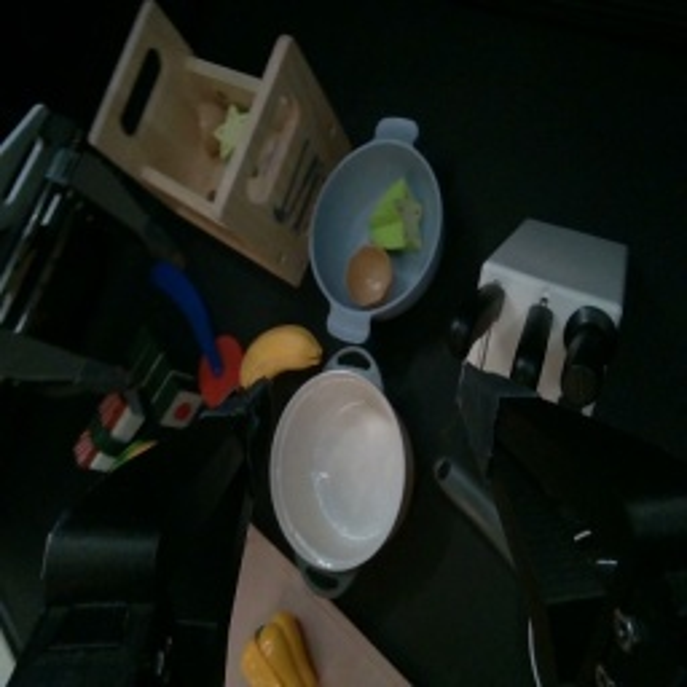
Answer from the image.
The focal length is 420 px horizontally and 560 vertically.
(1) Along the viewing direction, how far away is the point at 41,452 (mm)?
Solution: 591 mm
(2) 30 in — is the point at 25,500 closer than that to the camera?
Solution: yep
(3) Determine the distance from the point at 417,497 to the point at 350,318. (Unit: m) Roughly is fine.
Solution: 0.13 m
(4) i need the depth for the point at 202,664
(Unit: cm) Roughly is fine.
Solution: 10 cm
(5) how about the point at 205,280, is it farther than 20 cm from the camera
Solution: yep
